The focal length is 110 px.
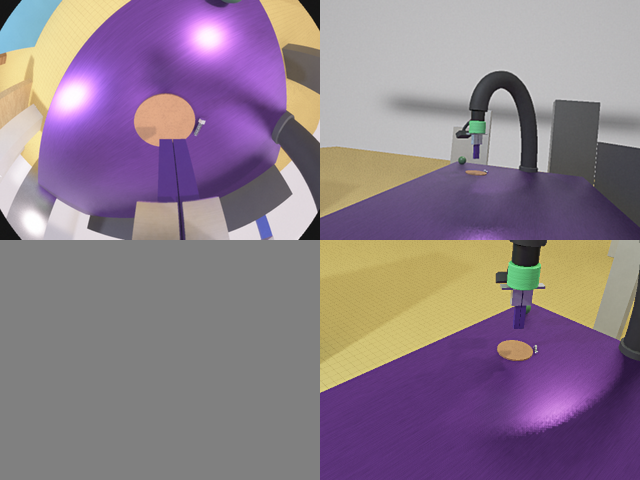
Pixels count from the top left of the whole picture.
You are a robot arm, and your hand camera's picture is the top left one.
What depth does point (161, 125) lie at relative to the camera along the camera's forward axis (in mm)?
158

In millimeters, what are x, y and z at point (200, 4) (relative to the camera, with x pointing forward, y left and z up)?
(78, -49, 138)

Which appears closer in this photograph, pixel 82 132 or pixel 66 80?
pixel 66 80

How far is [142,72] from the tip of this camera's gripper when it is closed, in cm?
8.6

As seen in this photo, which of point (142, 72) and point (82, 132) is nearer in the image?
point (142, 72)

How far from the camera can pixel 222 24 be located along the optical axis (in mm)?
90

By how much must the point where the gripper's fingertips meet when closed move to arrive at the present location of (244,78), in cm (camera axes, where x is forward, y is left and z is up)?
(2.0, -11.1, 8.3)

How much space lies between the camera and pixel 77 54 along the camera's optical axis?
105 millimetres

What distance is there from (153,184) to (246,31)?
0.354 meters

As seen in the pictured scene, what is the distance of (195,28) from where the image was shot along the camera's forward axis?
97 millimetres

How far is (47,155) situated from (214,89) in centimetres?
45.4

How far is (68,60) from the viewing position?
2.005ft

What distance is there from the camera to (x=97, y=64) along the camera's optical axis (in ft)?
0.380

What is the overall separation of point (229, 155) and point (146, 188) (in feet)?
0.728

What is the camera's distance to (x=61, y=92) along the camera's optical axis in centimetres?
12.9

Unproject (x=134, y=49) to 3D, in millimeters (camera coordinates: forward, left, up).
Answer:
(110, 29, 81)

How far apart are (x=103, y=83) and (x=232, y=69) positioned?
0.565ft

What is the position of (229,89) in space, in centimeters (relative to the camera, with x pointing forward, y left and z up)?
(13.5, -9.8, 4.3)

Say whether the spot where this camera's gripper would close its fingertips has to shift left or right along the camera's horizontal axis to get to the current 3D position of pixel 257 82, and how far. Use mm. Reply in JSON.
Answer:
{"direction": "right", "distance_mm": 142}

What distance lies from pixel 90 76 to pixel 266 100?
288 millimetres

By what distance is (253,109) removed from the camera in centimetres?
15.1

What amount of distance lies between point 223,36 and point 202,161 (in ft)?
0.712

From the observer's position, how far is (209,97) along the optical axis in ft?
0.466
